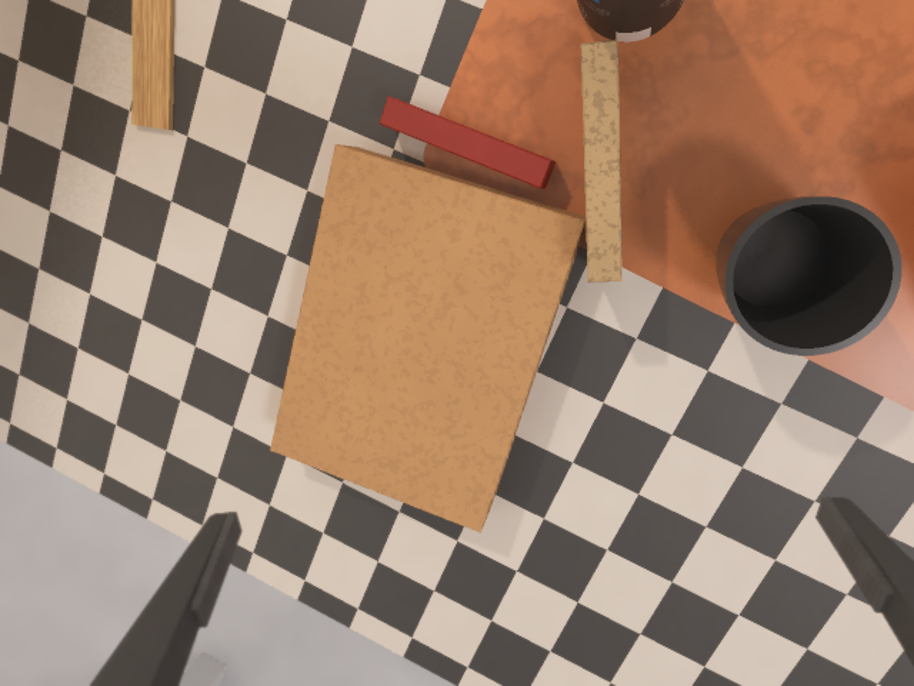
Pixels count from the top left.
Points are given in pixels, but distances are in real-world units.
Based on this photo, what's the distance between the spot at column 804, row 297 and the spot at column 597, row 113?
14.4 cm

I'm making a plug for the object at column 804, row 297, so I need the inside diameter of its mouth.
5.9 cm

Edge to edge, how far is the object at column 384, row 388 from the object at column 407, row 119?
0.8 cm

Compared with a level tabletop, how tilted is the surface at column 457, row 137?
0°

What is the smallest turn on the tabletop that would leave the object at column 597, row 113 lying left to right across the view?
86°

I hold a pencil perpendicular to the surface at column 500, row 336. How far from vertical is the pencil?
0°

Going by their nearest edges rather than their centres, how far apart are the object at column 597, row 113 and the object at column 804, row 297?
4.2 cm

